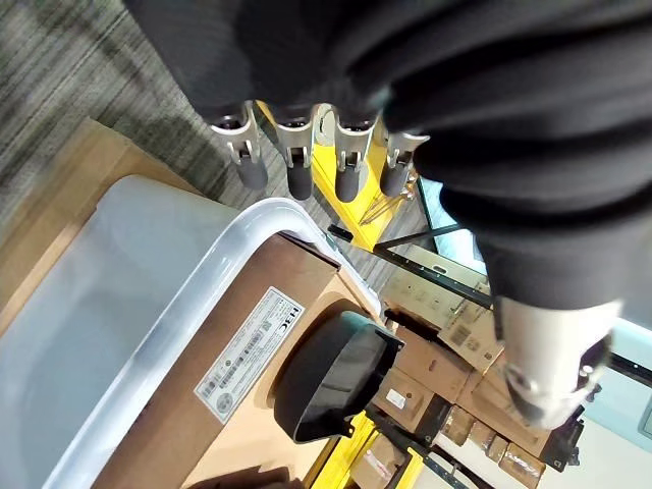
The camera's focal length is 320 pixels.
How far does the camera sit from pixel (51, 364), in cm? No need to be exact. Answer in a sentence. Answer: The distance between the lens and pixel (51, 364) is 36 centimeters.
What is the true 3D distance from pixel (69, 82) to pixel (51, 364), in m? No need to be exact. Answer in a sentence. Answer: Measured in 3D, the distance from pixel (69, 82) to pixel (51, 364) is 0.48 meters.
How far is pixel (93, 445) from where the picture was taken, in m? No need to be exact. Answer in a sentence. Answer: The camera sees pixel (93, 445) at a depth of 0.28 meters.
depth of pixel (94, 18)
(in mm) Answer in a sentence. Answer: From the lens, pixel (94, 18) is about 524 millimeters away.
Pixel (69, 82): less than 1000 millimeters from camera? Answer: Yes.
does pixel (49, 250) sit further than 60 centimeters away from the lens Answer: No.
